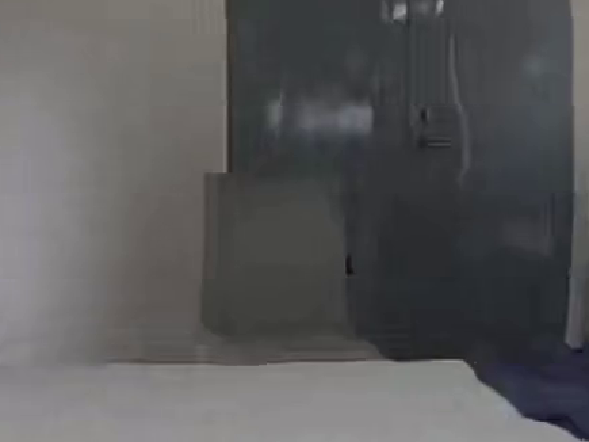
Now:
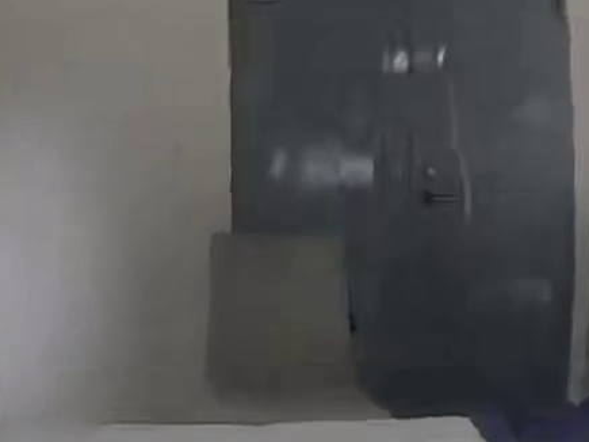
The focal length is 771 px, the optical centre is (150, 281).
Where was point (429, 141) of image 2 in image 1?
[427, 89]
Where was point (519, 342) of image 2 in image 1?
[516, 288]
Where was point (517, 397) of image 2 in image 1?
[514, 342]
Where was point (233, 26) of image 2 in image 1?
out of view
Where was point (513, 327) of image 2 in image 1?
[510, 276]
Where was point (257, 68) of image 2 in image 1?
[254, 12]
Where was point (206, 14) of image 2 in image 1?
out of view
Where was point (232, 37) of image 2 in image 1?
out of view
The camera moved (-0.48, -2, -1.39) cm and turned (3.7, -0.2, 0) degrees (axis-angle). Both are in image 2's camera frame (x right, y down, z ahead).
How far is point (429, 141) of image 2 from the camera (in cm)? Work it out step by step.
Same point in image 1: (427, 89)
Lens distortion: too large to triangulate
Depth by eye ≈ 285.8 cm
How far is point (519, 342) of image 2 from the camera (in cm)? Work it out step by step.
Same point in image 1: (516, 288)
Lens distortion: too large to triangulate
Depth by eye ≈ 292.0 cm
